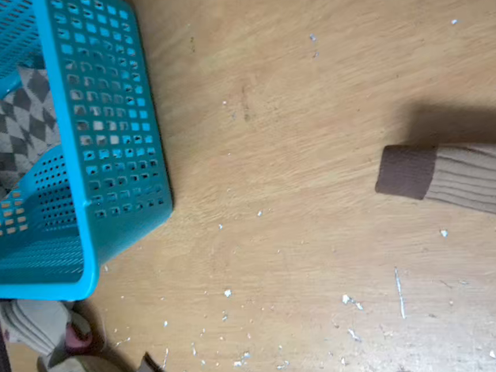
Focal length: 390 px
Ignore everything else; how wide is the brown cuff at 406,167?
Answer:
Roughly 28 millimetres
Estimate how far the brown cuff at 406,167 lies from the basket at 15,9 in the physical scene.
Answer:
Roughly 385 millimetres
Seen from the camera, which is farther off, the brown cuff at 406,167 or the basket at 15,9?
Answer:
The basket
